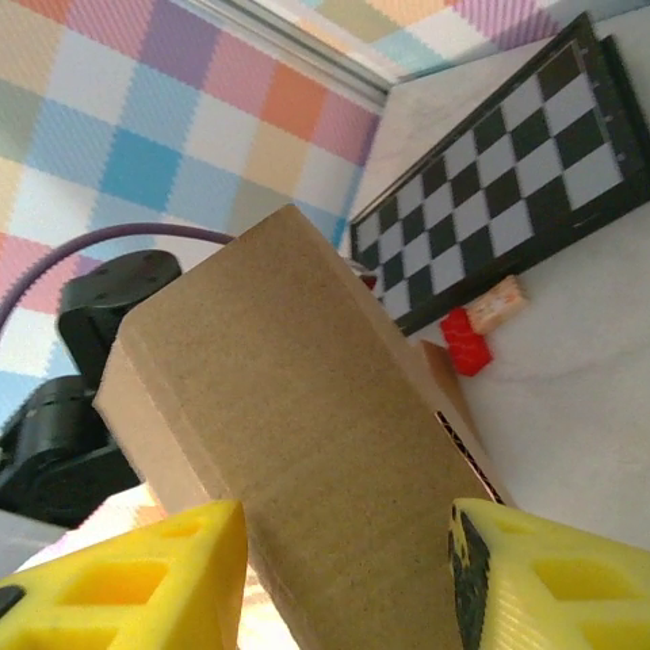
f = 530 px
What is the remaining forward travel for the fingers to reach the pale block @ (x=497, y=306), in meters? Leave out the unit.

0.388

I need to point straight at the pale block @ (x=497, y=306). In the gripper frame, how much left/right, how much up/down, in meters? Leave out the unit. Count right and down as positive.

(0.146, 0.130)

